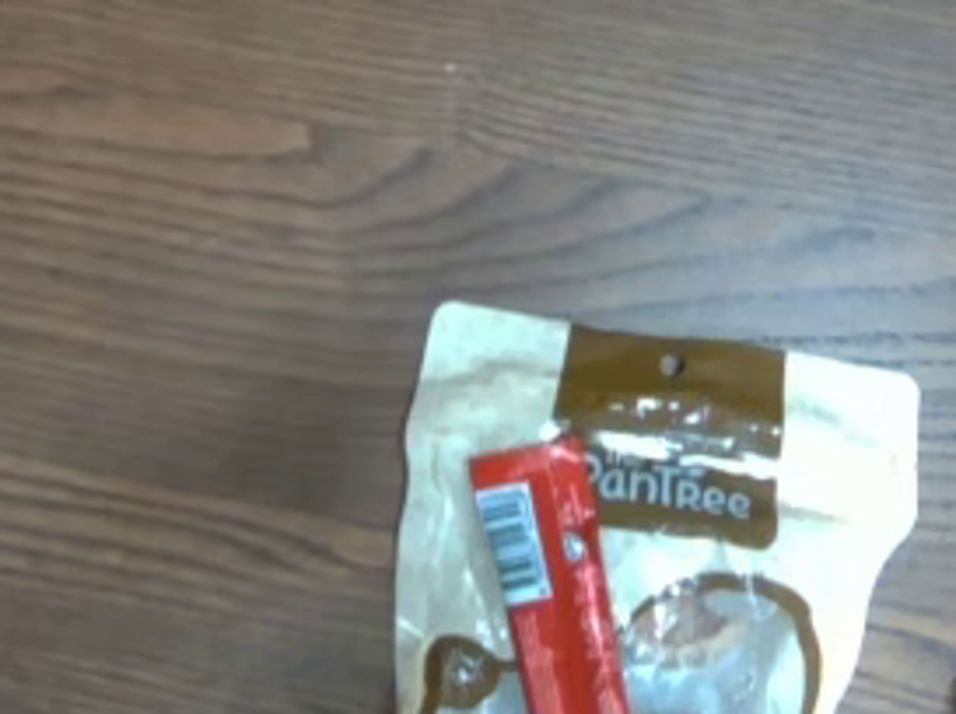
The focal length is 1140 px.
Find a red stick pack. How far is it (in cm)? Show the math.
Position in the image: (534, 505)
Edges: (522, 672), (618, 650)
Apparent size = √((618 - 522)² + (672 - 650)²) = 98 px
Real size ≈ 2.7 cm
Distance = focal length · real size / apparent size = 1140 · 2.7 / 98 = 31.4 cm
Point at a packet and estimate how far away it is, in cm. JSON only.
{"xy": [751, 442], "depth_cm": 34.1}
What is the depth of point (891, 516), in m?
0.34
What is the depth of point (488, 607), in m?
0.33
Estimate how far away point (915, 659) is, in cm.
35.0
